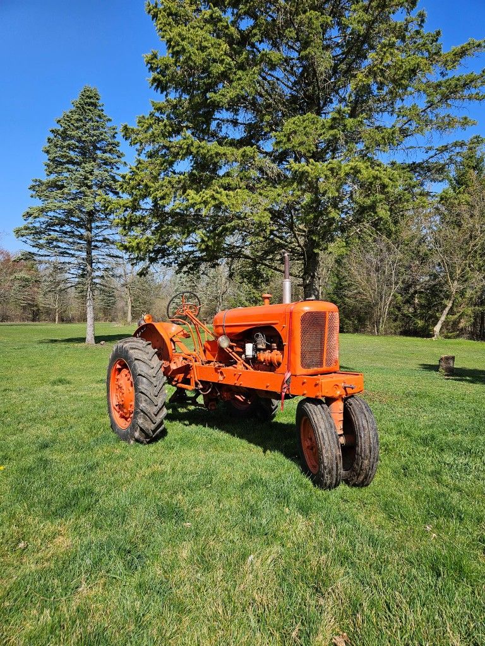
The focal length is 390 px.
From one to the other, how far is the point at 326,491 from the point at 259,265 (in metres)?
8.50

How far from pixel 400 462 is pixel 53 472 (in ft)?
10.9

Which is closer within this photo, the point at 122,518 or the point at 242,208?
the point at 122,518

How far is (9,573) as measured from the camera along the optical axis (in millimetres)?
2162

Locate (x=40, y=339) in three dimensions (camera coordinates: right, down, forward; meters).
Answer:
(-11.53, 0.95, 22.25)

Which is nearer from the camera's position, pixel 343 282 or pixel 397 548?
pixel 397 548

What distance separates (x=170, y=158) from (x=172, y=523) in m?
8.16

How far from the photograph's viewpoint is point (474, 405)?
22.1 feet

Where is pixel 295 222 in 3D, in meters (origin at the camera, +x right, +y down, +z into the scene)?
(1.28, -2.44, 9.45)

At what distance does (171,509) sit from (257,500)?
657 millimetres

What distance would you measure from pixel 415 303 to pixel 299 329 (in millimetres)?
29540

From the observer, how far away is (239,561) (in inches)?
89.4

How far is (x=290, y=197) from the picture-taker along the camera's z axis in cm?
791

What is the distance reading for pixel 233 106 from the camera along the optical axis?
8930mm

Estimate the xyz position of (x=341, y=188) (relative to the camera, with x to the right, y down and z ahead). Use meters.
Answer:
(2.05, -2.80, 8.10)

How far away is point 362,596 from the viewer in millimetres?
1979

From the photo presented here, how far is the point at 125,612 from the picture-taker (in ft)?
6.12

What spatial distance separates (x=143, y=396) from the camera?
4.27 meters

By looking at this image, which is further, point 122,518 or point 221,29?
point 221,29

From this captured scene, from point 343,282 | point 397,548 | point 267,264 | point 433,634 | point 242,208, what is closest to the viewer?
point 433,634

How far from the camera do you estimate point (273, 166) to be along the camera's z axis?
8.52 metres

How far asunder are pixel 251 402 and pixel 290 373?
1824 mm

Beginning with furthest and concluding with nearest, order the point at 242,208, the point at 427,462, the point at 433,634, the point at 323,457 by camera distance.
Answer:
the point at 242,208, the point at 427,462, the point at 323,457, the point at 433,634
